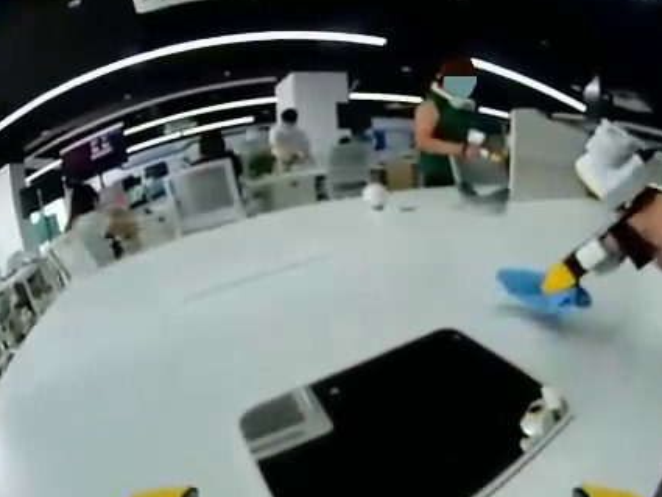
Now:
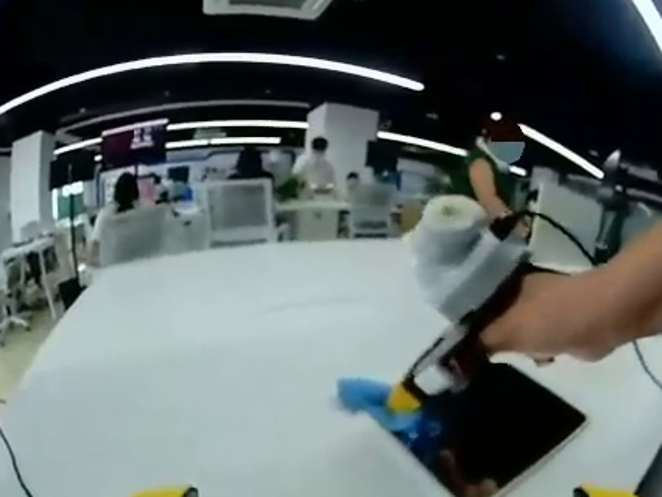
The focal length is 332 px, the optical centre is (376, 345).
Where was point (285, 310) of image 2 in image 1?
[202, 300]
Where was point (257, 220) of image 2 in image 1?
[224, 201]
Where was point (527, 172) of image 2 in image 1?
[508, 114]
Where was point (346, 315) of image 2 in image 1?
[265, 293]
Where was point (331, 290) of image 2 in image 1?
[261, 266]
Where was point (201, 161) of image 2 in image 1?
[178, 153]
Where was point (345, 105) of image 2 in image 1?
[311, 72]
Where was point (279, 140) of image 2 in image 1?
[253, 119]
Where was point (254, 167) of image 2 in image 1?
[218, 150]
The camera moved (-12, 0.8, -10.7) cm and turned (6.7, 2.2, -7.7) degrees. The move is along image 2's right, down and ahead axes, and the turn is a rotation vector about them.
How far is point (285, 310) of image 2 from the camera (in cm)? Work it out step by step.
Same point in image 1: (202, 300)
Lens distortion: too large to triangulate
Estimated depth ≈ 56.5 cm
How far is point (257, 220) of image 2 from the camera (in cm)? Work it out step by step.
Same point in image 1: (224, 201)
Lens distortion: too large to triangulate
Estimated depth ≈ 186.5 cm
